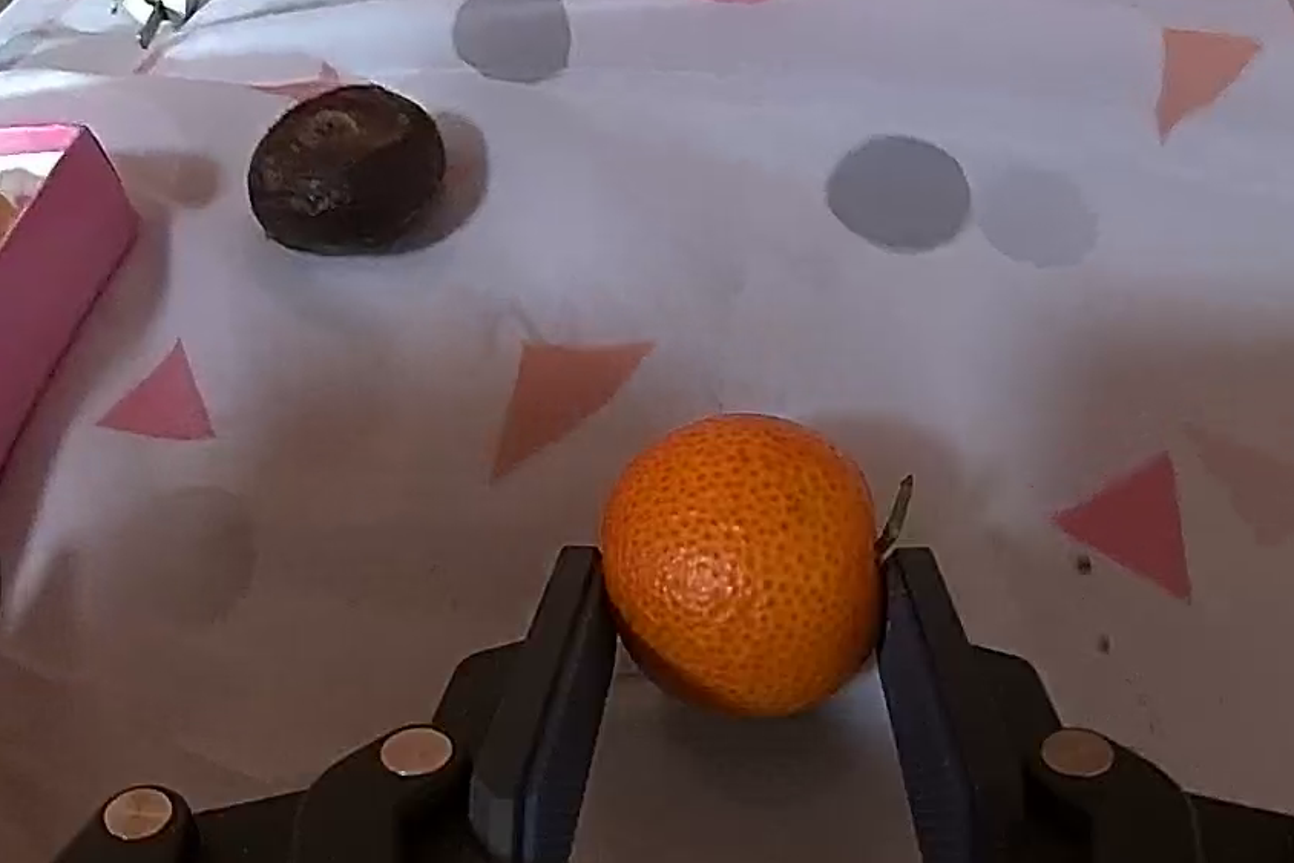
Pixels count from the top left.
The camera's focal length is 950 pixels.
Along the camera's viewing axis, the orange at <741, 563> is 10.3 centimeters out.
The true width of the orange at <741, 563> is 3.4 centimeters.
